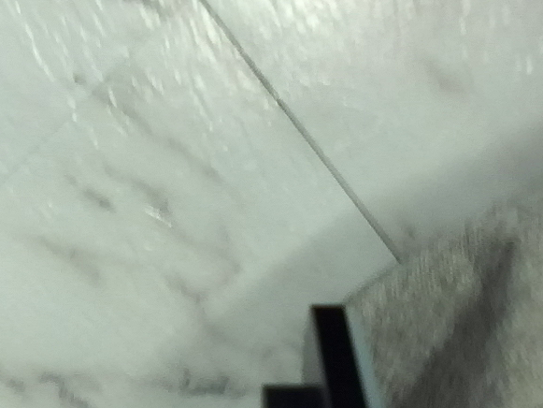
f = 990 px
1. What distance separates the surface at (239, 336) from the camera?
Close to 15.1 in.
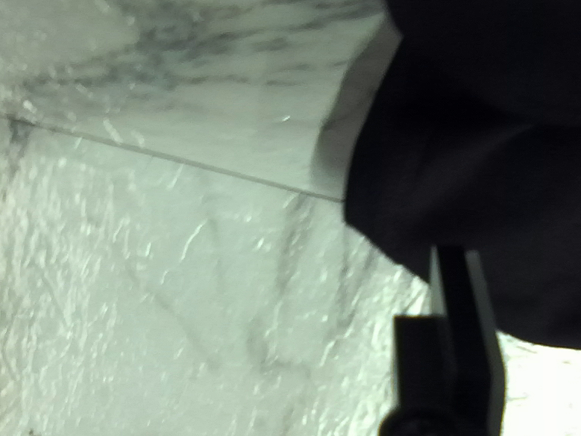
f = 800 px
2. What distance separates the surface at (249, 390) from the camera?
Close to 10.2 in.
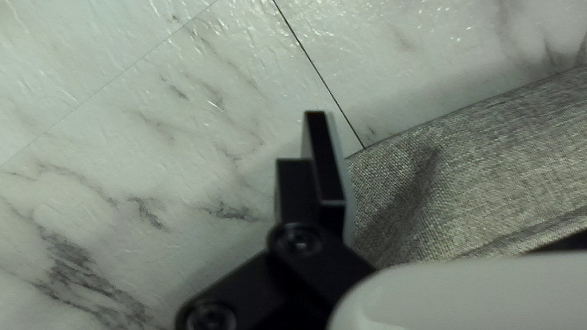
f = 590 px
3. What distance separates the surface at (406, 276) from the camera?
Close to 3.2 in.
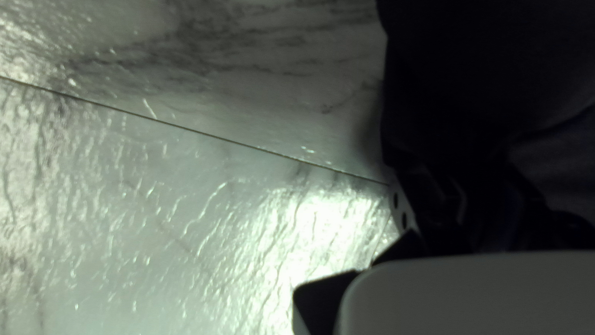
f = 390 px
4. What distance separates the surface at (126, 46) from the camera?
Close to 4.8 in.
